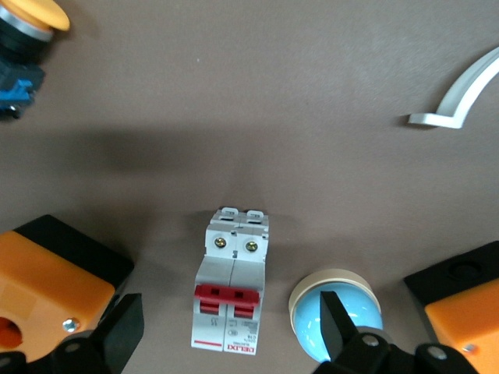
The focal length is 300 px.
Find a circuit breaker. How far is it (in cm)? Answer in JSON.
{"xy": [231, 284], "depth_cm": 15.5}
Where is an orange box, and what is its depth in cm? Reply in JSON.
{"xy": [47, 289], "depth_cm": 17.1}
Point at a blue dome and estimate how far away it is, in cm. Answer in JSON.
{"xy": [309, 321], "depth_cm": 19.4}
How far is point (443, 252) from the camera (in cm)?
21.0
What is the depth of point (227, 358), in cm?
24.5
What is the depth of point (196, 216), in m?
0.214
